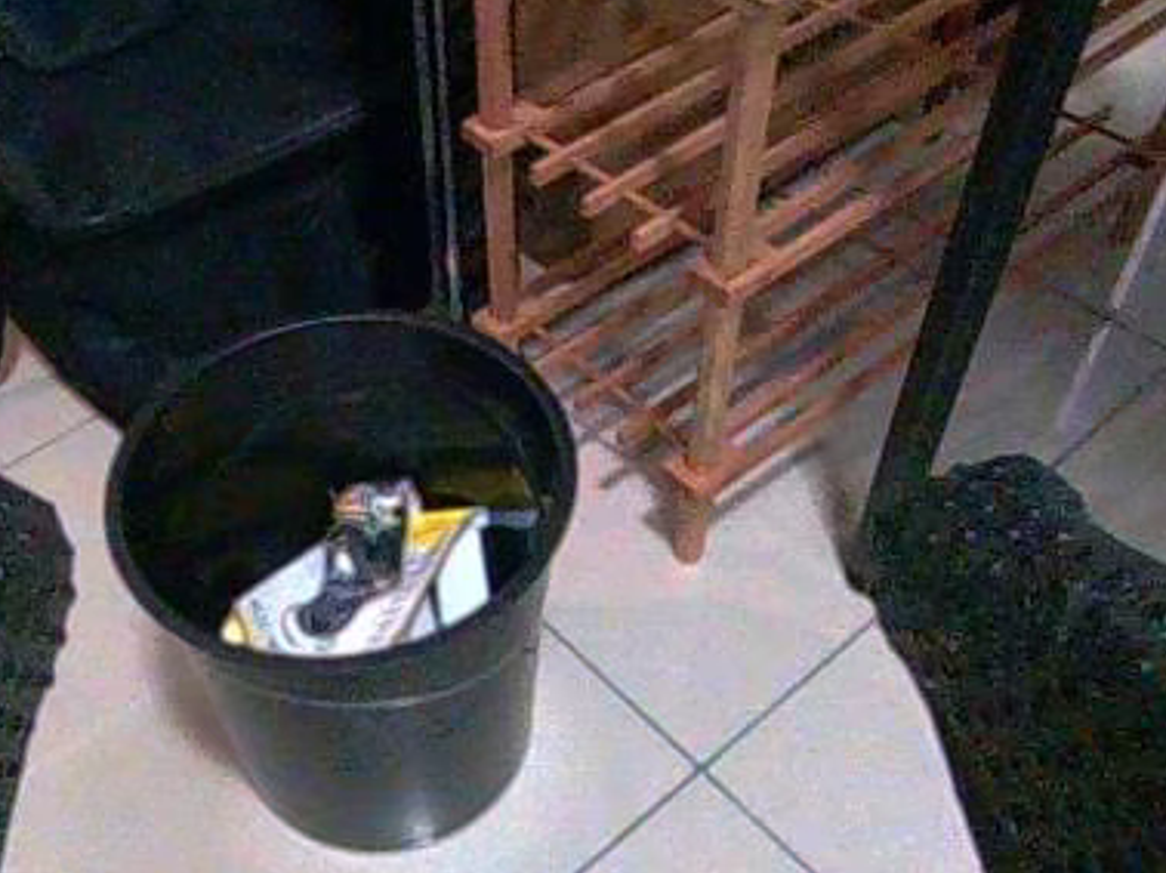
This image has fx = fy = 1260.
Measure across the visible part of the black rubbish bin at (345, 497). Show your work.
True span ~ 31.3 cm
Edges: (248, 342), (515, 768)
Span in pixels = sqrt((515 - 248)**2 + (768 - 342)**2) = 503 px
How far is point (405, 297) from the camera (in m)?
1.044
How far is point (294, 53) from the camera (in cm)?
98.2
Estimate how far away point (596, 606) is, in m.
0.900
